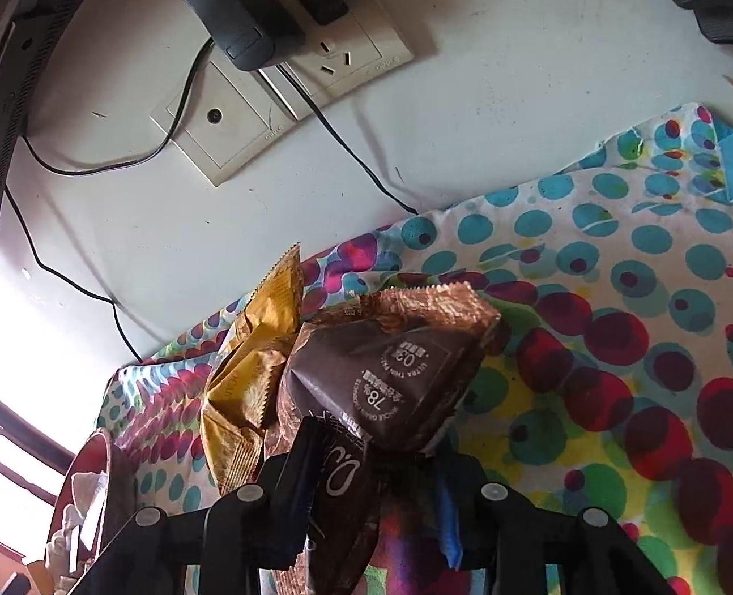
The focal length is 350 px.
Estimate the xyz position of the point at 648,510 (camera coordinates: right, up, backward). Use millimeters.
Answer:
(92, -65, -68)

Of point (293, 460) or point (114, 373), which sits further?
point (114, 373)

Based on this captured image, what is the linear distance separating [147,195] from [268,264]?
13.0cm

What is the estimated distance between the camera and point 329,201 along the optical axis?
0.25 m

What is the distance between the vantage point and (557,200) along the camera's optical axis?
0.19 m

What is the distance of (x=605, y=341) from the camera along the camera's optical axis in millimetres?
123

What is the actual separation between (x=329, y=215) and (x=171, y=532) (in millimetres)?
233

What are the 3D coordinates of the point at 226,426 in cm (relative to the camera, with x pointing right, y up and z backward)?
(-7.2, -6.4, -15.8)

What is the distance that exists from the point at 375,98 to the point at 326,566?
23.5 cm

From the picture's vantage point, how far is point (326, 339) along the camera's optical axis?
0.381ft

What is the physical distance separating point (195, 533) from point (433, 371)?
7.5cm

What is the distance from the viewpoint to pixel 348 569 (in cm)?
7.5

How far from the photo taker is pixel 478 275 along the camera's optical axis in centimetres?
19.3

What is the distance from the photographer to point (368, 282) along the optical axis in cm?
24.0

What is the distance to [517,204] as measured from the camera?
21.0cm

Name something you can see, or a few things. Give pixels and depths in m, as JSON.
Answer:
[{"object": "yellow snack packet", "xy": [254, 367], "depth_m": 0.148}, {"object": "brown snack packet", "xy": [390, 373], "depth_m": 0.096}]

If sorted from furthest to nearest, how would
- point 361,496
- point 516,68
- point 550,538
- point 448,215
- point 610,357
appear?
1. point 448,215
2. point 516,68
3. point 610,357
4. point 361,496
5. point 550,538

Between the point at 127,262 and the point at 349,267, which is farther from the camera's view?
the point at 127,262
